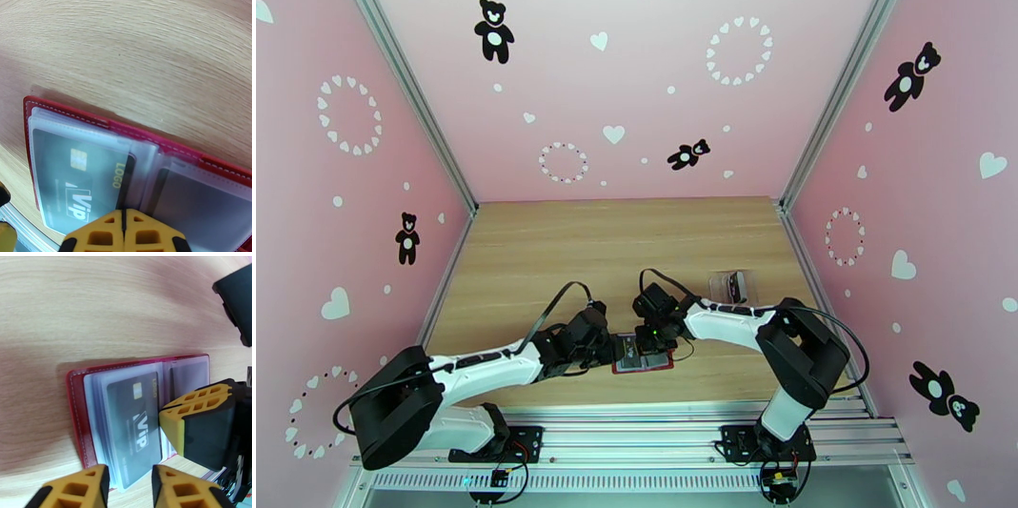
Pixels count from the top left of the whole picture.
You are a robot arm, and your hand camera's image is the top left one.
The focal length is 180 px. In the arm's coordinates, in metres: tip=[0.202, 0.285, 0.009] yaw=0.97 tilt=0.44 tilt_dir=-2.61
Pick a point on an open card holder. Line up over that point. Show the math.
Open card holder: at (71, 114)
Spot straight below the gripper: (130, 211)
Gap right in the picture ≈ -0.030 m
Gap up in the picture ≈ 0.056 m
Picture right, in the arm's axes = (cos(yaw), sin(yaw)) = (cos(0.97), sin(0.97)) = (0.565, 0.825)
Picture up, in the arm's axes = (-sin(yaw), cos(yaw)) = (-0.825, 0.565)
Move = gap right × picture right + gap up × picture up = -0.030 × (0.565, 0.825) + 0.056 × (-0.825, 0.565) = (-0.063, 0.007) m
Target = tip + move = (0.202, 0.285) + (-0.063, 0.007) = (0.139, 0.292) m
Distance to move = √((-0.063)² + 0.007²) = 0.063 m
Lined up already (within 0.02 m)? 0.063 ≥ 0.02, so no
